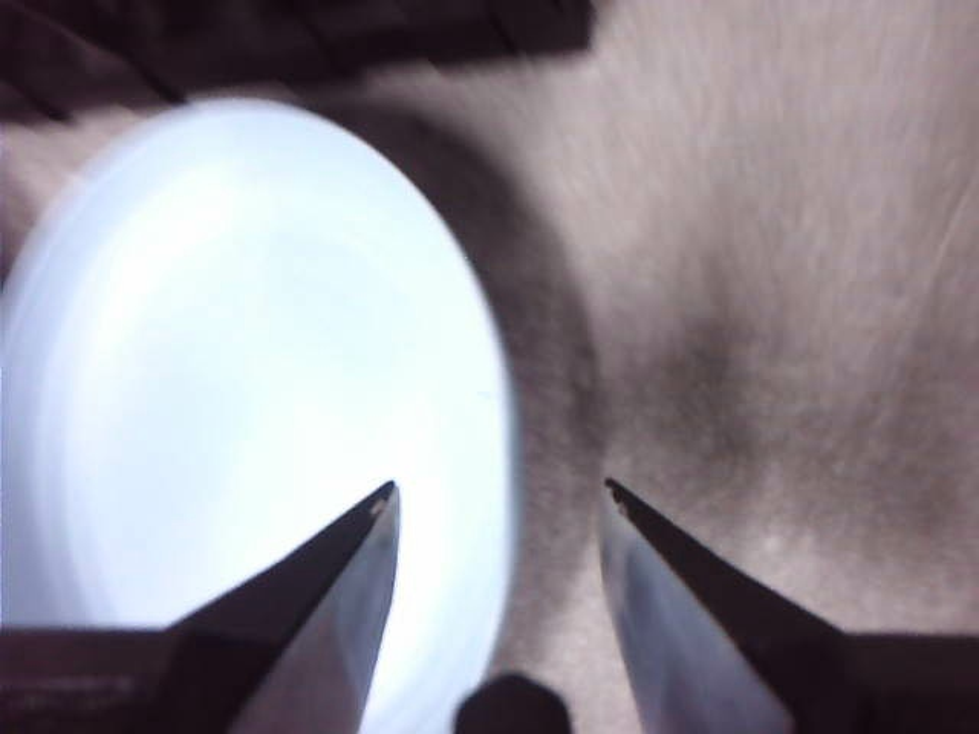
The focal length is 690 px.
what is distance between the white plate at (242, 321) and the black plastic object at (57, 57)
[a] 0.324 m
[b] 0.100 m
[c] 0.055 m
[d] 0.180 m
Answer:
b
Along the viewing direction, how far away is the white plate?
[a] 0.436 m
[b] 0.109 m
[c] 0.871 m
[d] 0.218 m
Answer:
d
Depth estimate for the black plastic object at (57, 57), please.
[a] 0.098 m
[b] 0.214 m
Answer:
b
